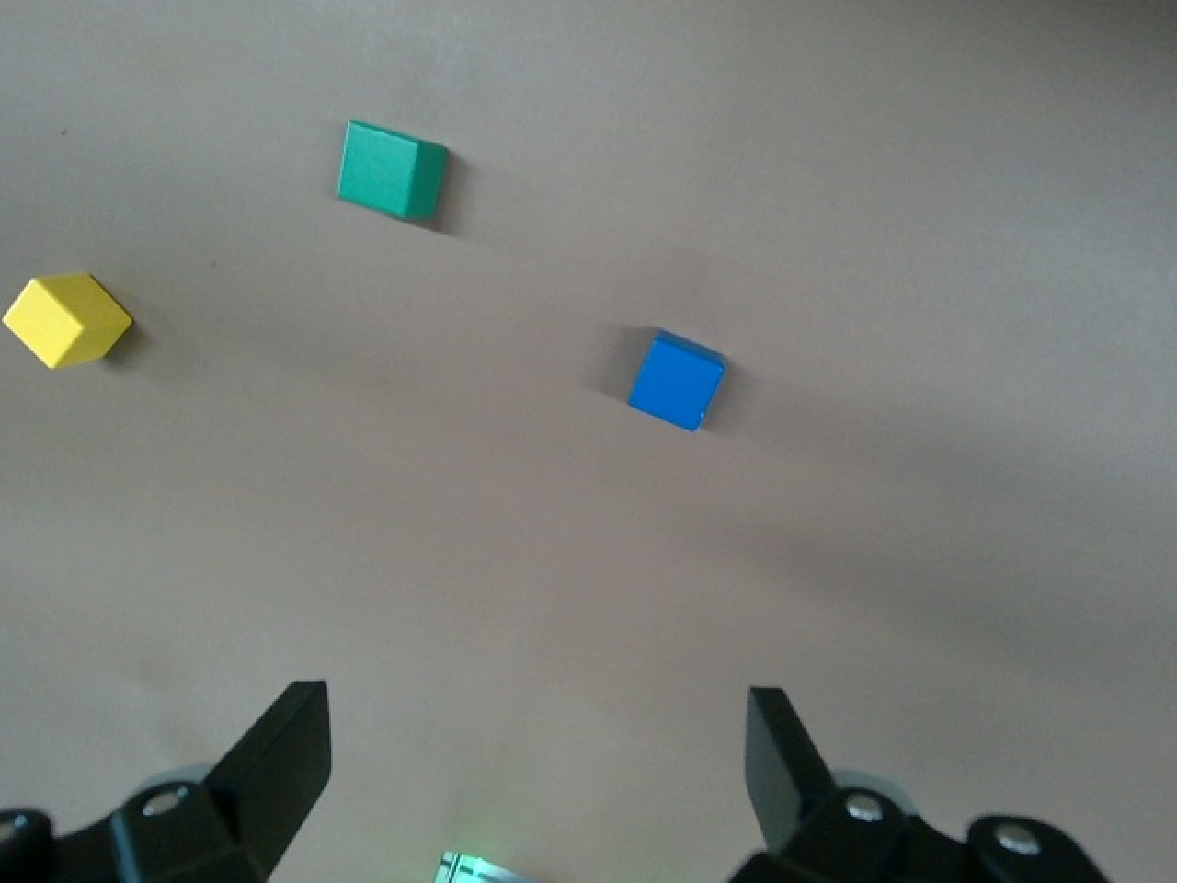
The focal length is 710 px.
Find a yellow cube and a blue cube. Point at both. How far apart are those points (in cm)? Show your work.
Yellow cube: at (63, 317), depth ~ 51.4 cm
Blue cube: at (681, 376), depth ~ 46.7 cm
Difference across the image ~ 44.7 cm
Depth difference = 51.4 - 46.7 = 4.7 cm
Straight-line distance = sqrt(difference across the image**2 + depth difference**2) = sqrt(44.7**2 + 4.7**2) = 44.9 cm
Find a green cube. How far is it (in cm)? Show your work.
Location: (390, 173)
Edges: (342, 158), (439, 186)
Span in the image = sqrt((439 - 342)**2 + (186 - 158)**2) = 101 px
Physical span ~ 6.4 cm
Distance from the camera = focal length * physical span / span in the image = 710 * 6.4 / 101 = 45.0 cm
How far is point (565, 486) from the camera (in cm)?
55.5
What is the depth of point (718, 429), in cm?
52.3
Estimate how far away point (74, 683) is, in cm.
70.1
